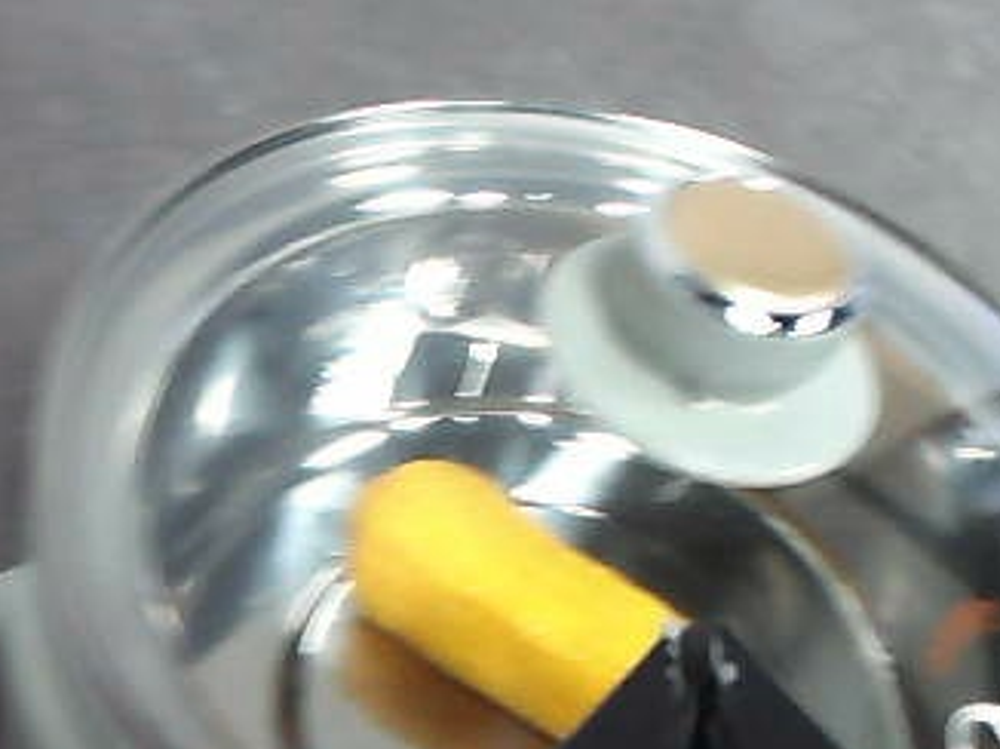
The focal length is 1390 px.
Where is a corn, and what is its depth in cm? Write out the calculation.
Position in the image: (461, 575)
Endpoints: (439, 664), (539, 524)
Span in pixels = √((539 - 439)² + (664 - 524)²) = 172 px
Actual span ≈ 4.0 cm
Depth = focal length · actual span / span in pixels = 1390 · 4.0 / 172 = 32.3 cm
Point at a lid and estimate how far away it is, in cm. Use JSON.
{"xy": [713, 372], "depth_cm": 25.3}
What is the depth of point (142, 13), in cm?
58.5
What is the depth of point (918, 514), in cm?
35.1
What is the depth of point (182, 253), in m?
0.293
